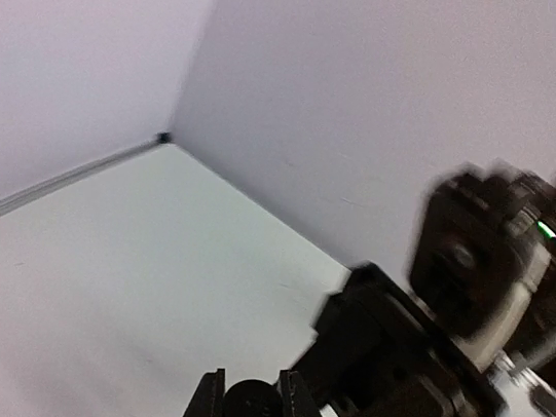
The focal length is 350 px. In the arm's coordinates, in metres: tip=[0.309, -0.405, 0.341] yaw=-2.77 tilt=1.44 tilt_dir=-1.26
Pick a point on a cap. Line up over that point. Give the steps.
Cap: at (249, 409)
Where the gripper would land: below the picture
Error right in the picture ≈ -0.008 m
Error up in the picture ≈ -0.014 m (measured parallel to the ground, though from here the point appears above the landing spot)
Picture right, in the arm's axes = (cos(yaw), sin(yaw)) = (cos(-2.77), sin(-2.77)) = (-0.932, -0.363)
Picture up, in the arm's axes = (-sin(yaw), cos(yaw)) = (0.363, -0.932)
Move = error right × picture right + error up × picture up = -0.008 × (-0.932, -0.363) + (-0.014) × (0.363, -0.932) = (0.002, 0.016) m
New position = tip + move = (0.309, -0.405) + (0.002, 0.016) = (0.311, -0.389) m
Length of the move = √(0.002² + 0.016²) = 0.016 m
Lined up before moving (within 0.02 m)? 0.016 < 0.02, so yes
